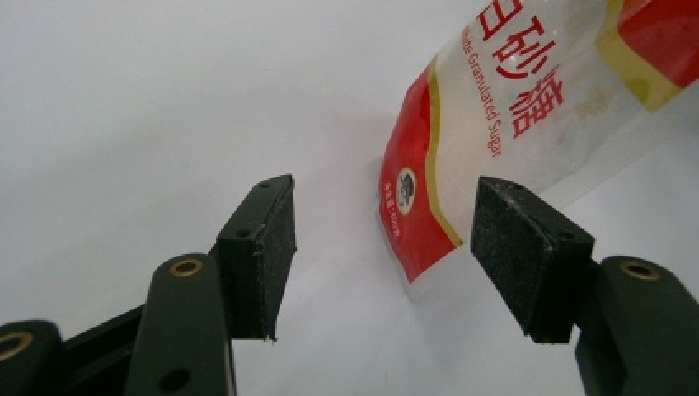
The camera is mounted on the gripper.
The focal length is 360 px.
does point x=239, y=75 sit closer to the lens than point x=152, y=129 does
Answer yes or no.

No

Relative to the camera, is point x=322, y=342 farther off than point x=271, y=121? Answer yes or no.

No

At what distance from the camera does point x=258, y=299 appear (centimeters)? Roughly is fine.

8

What's the range from the camera to point x=173, y=235 (centimeters)? Roughly is fine.

17

In this picture, how far from the camera is point x=84, y=84 (centimeters)? Roughly is fine.

20

